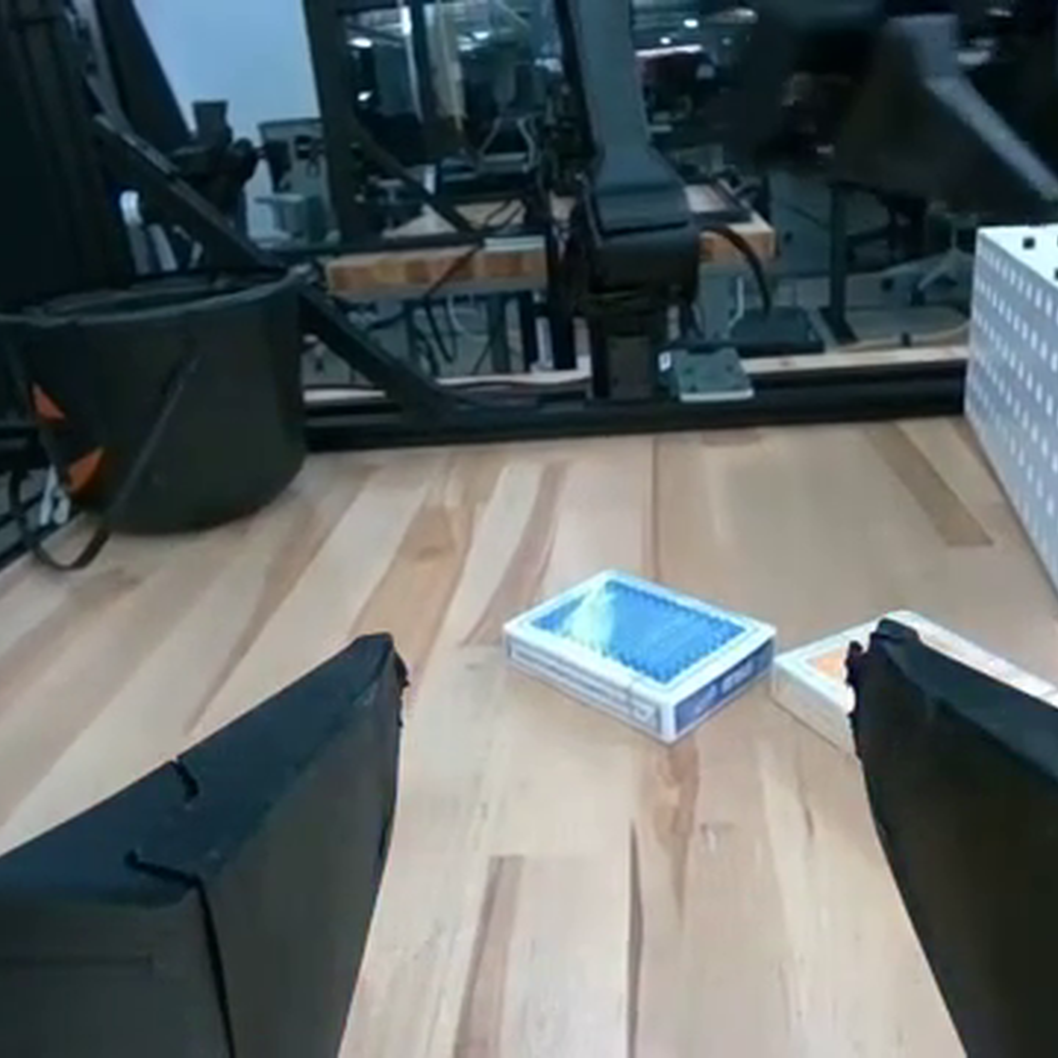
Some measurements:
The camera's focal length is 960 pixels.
Determine the length of the box at <653, 656>. I need it in inches. Digits only.
=> 3.8
